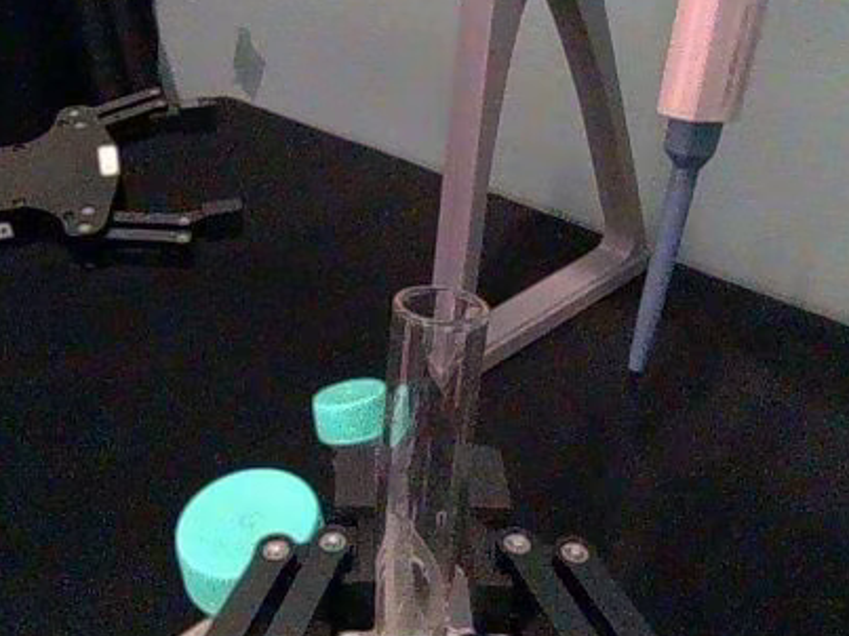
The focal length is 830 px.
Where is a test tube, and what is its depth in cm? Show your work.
Position in the image: (411, 449)
Opposite edges: (377, 458), (469, 467)
Size in the image = √((469 - 377)² + (467 - 458)²) = 92 px
Real size ≈ 1.6 cm
Depth = focal length · real size / size in the image = 830 · 1.6 / 92 = 14.4 cm
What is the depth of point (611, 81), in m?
0.428
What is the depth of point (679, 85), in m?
0.266
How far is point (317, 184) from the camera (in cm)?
67.5
